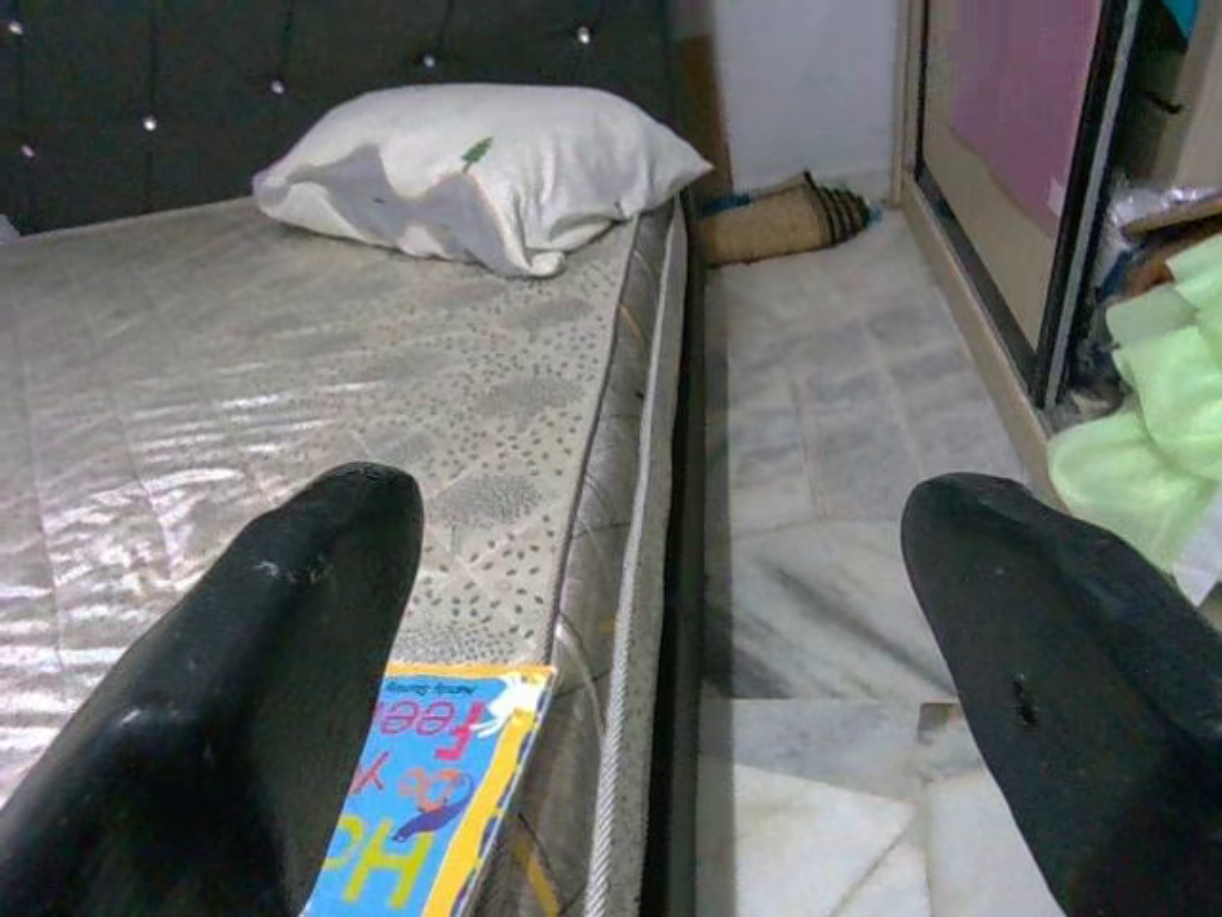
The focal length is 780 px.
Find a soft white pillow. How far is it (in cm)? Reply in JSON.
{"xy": [478, 172], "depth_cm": 93.3}
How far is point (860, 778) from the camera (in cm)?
79.9
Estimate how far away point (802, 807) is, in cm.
78.7
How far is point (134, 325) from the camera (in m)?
1.09
